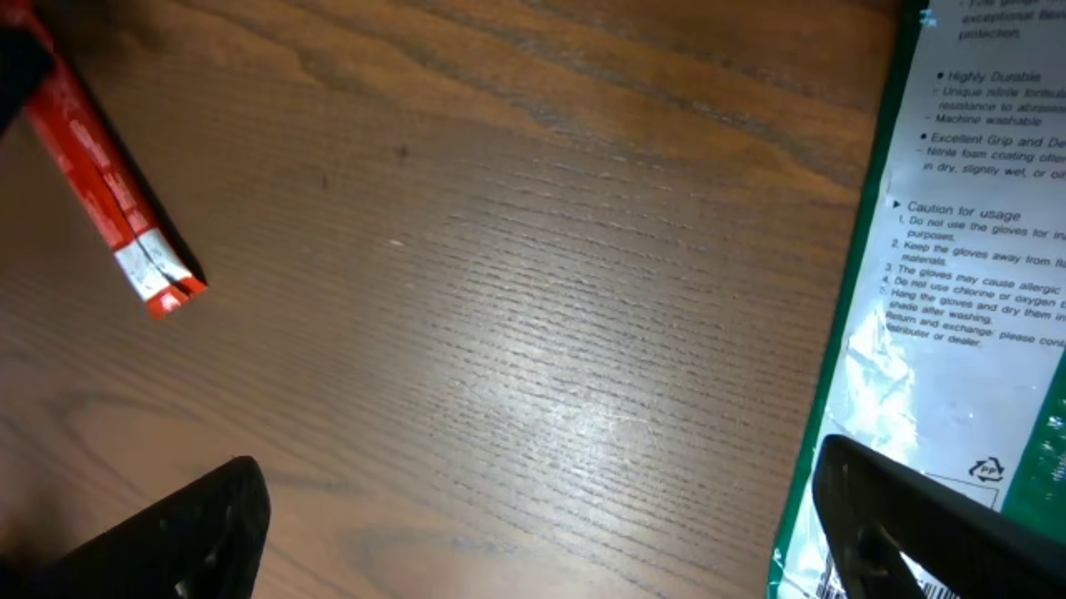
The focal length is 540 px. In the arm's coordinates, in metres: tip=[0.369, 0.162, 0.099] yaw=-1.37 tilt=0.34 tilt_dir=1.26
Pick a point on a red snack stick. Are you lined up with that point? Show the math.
Red snack stick: at (69, 123)
Where the gripper would land: (618, 318)
Gap right in the image ~ -0.240 m
Gap up in the image ~ 0.070 m
Image right, in the arm's axes = (cos(yaw), sin(yaw)) = (cos(-1.37), sin(-1.37)) = (0.199, -0.980)
Image up, in the arm's axes = (-sin(yaw), cos(yaw)) = (0.980, 0.199)
Move = gap right * image right + gap up * image up = -0.240 * (0.199, -0.980) + 0.070 * (0.980, 0.199) = (0.021, 0.249) m
Target = tip + move = (0.369, 0.162) + (0.021, 0.249) = (0.390, 0.411) m
Distance to move = sqrt(0.021**2 + 0.249**2) = 0.250 m
Lined up (within 0.02 m)? 0.250 >= 0.02, so no
